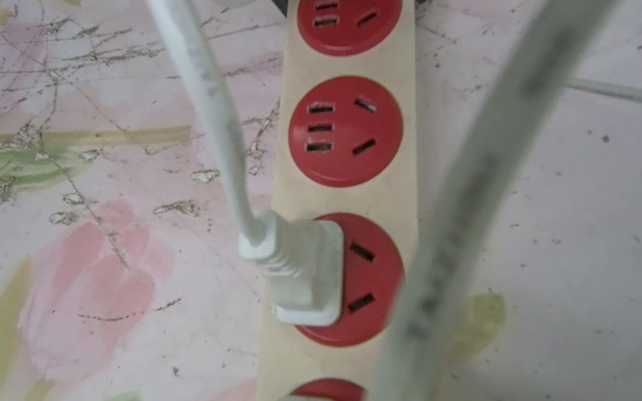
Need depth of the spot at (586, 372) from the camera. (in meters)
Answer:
0.127 meters
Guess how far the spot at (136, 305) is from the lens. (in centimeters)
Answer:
16.0 centimeters
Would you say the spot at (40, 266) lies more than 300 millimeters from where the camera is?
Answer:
no
